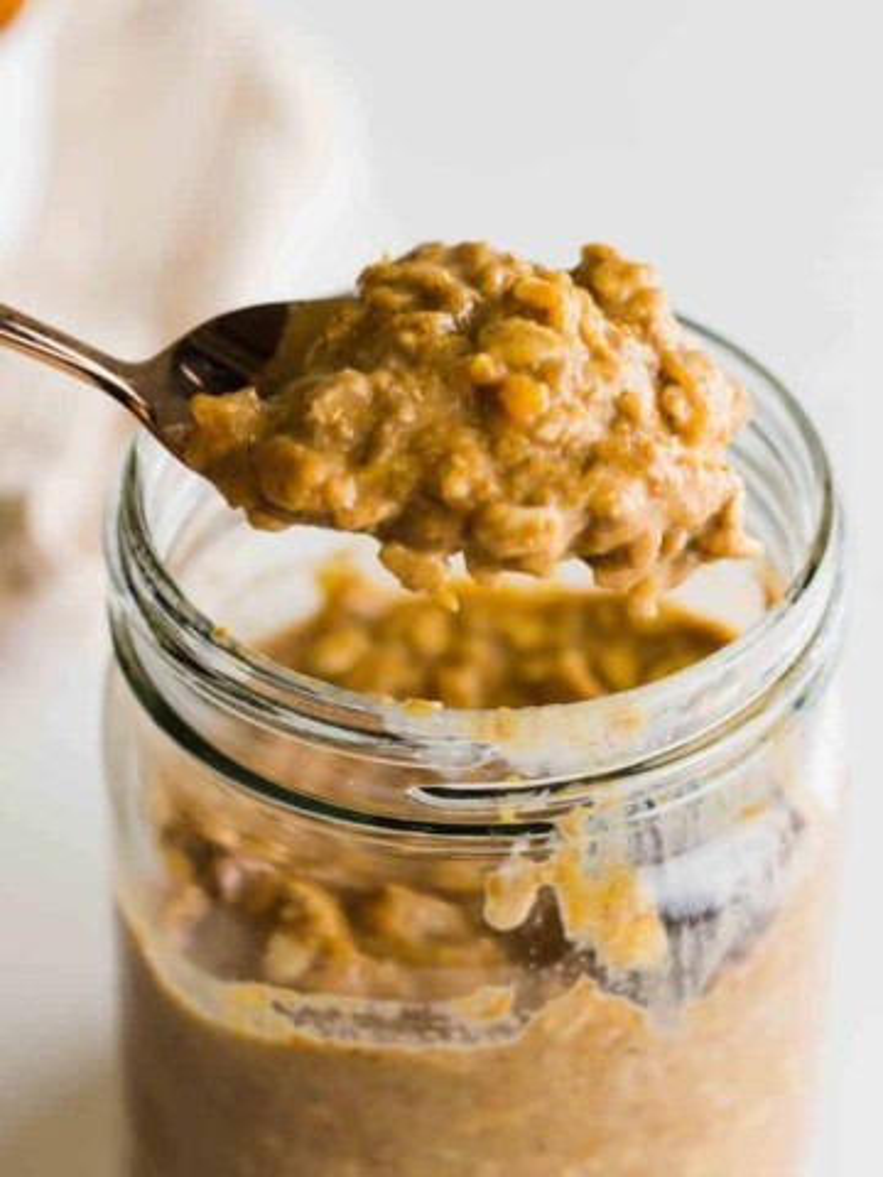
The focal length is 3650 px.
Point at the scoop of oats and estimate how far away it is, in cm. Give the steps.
Position in the image: (496, 425)
Opposite edges: (192, 405), (732, 435)
Apparent span = √((732 − 192)² + (435 − 405)²) = 541 px
Real span ≈ 5.6 cm
Depth = focal length × real span ÷ apparent span = 3650 × 5.6 ÷ 541 = 37.8 cm
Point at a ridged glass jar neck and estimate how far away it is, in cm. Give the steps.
Position in the image: (467, 741)
Opposite edges: (133, 687), (835, 633)
Apparent span = √((835 − 133)² + (687 − 633)²) = 704 px
Real span ≈ 7.6 cm
Depth = focal length × real span ÷ apparent span = 3650 × 7.6 ÷ 704 = 39.4 cm
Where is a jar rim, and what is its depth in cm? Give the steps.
Position in the image: (459, 724)
Opposite edges: (121, 628), (813, 636)
Apparent span = √((813 − 121)² + (636 − 628)²) = 692 px
Real span ≈ 7.4 cm
Depth = focal length × real span ÷ apparent span = 3650 × 7.4 ÷ 692 = 39.0 cm
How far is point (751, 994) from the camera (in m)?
0.41
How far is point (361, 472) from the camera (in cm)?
37.5
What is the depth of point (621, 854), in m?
0.40
